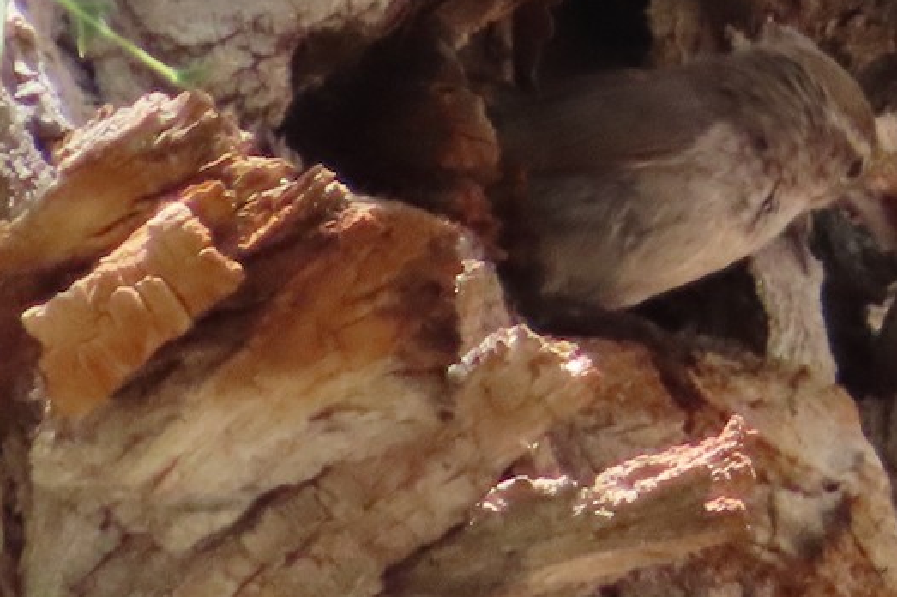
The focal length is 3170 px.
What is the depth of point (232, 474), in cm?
61.3
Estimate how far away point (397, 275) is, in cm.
61.3
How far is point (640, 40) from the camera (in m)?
0.851
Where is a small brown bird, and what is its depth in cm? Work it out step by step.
Pixel: (678, 168)
Edges: (513, 225), (866, 102)
Size in pixels = sqrt((866 - 513)^2 + (225 - 102)^2) = 374 px
Real size ≈ 9.5 cm
Distance from the camera = focal length * real size / size in pixels = 3170 * 9.5 / 374 = 80.5 cm
